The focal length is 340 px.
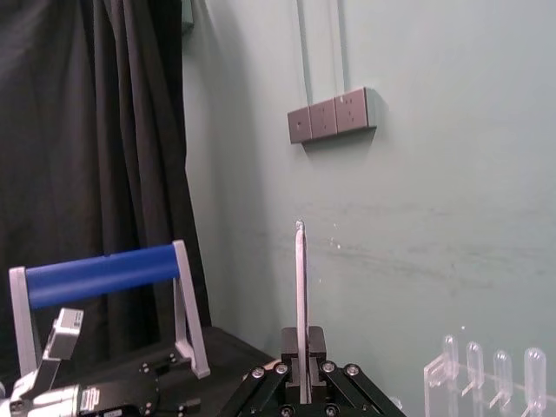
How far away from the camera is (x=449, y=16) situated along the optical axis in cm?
62.6

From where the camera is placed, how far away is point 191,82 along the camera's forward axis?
1.445 metres

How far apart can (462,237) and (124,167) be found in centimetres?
101.5

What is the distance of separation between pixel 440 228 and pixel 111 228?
976mm

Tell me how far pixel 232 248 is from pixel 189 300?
659 mm

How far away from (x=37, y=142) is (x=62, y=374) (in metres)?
0.788

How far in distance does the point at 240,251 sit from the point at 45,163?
0.733 m

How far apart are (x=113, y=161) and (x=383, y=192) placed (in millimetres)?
860

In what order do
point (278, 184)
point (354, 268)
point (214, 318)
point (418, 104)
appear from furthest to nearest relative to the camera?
point (214, 318) → point (278, 184) → point (354, 268) → point (418, 104)

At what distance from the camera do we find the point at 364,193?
831 millimetres

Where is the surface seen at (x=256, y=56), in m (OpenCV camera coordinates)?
(-0.078, -0.500, 1.078)

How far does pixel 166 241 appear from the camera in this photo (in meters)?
1.033

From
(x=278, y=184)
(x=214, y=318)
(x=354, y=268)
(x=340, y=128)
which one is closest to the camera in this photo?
(x=340, y=128)

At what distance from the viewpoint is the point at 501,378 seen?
0.300m

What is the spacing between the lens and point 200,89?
4.567ft

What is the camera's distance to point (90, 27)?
1.166m

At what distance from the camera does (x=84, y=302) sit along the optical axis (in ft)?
3.741

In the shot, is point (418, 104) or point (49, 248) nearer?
point (418, 104)

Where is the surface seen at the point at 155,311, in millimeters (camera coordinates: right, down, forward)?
(-442, 341, 1193)

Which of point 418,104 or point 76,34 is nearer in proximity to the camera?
point 418,104

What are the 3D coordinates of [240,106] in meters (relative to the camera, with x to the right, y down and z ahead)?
(-0.143, -0.374, 1.186)

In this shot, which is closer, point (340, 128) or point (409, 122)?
point (409, 122)

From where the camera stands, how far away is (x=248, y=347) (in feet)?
2.635
